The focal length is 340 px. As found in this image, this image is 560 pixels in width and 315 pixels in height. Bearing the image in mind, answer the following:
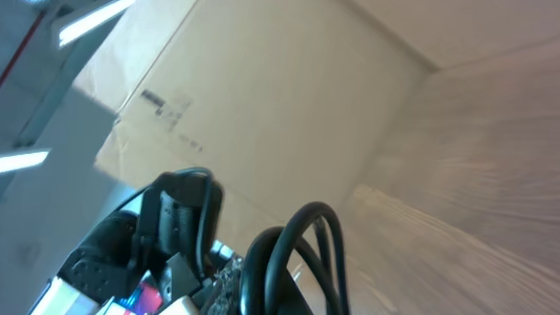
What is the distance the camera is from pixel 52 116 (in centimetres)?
313.2

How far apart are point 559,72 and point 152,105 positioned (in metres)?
0.860

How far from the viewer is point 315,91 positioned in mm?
979

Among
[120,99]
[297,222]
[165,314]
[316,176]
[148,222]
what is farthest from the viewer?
[316,176]

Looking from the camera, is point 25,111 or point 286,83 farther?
point 25,111

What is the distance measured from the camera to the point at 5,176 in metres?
3.135

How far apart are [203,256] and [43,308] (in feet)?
0.640

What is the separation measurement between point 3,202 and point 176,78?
335.4 centimetres

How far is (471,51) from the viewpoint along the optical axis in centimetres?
76.3

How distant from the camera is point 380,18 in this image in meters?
0.888

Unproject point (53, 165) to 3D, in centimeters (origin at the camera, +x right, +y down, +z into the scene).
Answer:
(-218.8, 8.1, 320.6)

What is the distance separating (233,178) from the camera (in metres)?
0.962

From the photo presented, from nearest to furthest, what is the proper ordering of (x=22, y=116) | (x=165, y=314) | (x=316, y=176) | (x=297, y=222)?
1. (x=297, y=222)
2. (x=165, y=314)
3. (x=316, y=176)
4. (x=22, y=116)

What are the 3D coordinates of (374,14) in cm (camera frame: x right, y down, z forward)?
(24.4, -37.0, 88.7)

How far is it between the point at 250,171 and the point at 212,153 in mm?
117

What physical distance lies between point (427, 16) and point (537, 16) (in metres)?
0.224

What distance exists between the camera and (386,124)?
3.369 feet

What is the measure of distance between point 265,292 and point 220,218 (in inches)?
36.19

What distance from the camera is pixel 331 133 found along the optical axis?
999mm

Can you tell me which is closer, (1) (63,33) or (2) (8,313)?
(1) (63,33)

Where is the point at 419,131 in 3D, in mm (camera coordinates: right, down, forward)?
(345, -66, 863)

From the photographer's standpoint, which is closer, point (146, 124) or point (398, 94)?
point (146, 124)

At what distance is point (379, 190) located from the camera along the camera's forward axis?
0.867m
